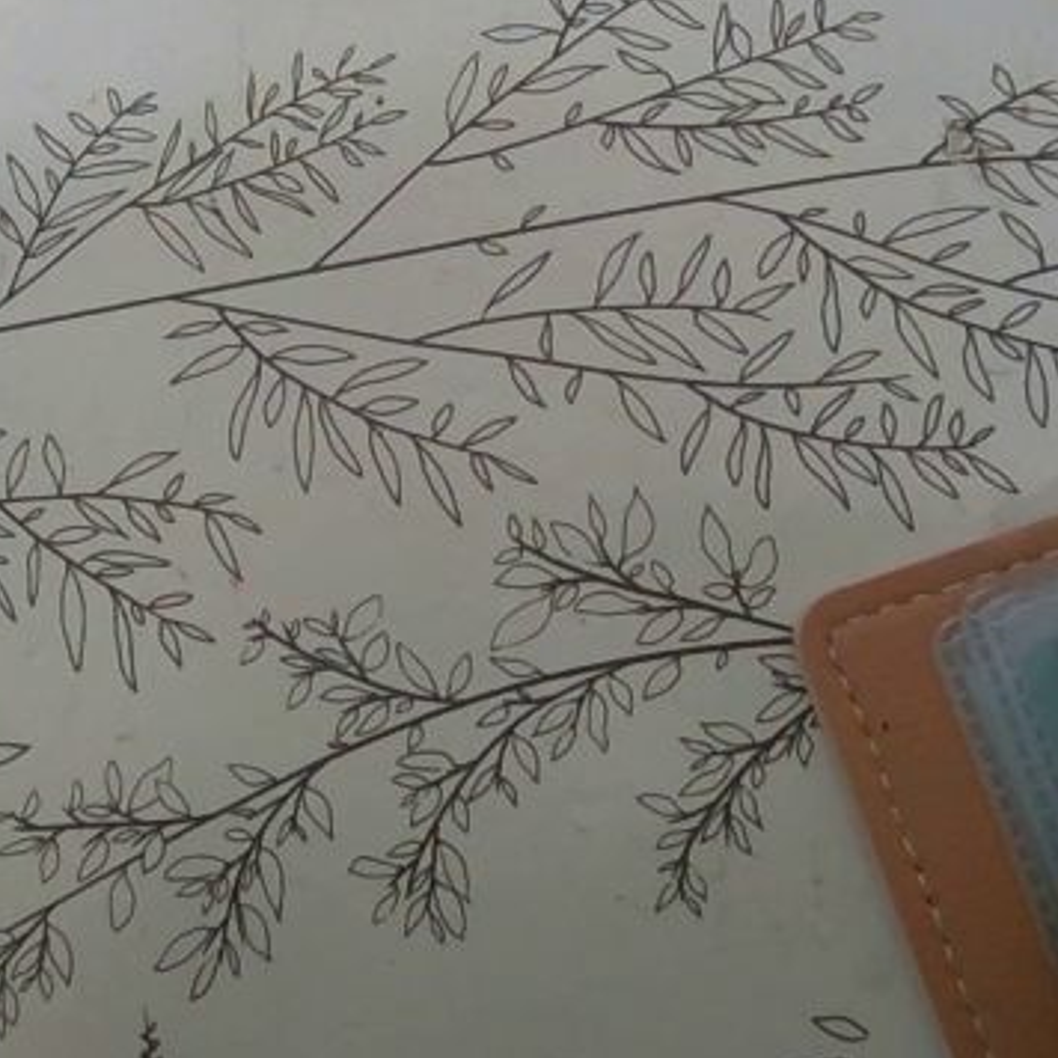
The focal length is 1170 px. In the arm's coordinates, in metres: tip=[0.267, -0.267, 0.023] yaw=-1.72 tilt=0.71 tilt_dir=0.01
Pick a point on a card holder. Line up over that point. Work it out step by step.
Card holder: pixel (970, 851)
Going straight down, the gripper lands at: (526, 821)
Gap right in the image: about 0.039 m
Gap up in the image: about -0.002 m
Image right, in the arm's axes = (cos(yaw), sin(yaw)) = (cos(-1.72), sin(-1.72)) = (-0.149, -0.989)
Image up, in the arm's axes = (-sin(yaw), cos(yaw)) = (0.989, -0.149)
Move = gap right * image right + gap up * image up = 0.039 * (-0.149, -0.989) + (-0.002) * (0.989, -0.149) = (-0.008, -0.038) m
New position = tip + move = (0.267, -0.267) + (-0.008, -0.038) = (0.259, -0.305) m
Length of the move = sqrt((-0.008)^2 + (-0.038)^2) = 0.039 m
Lined up before moving (within 0.02 m)? 0.039 >= 0.02, so no
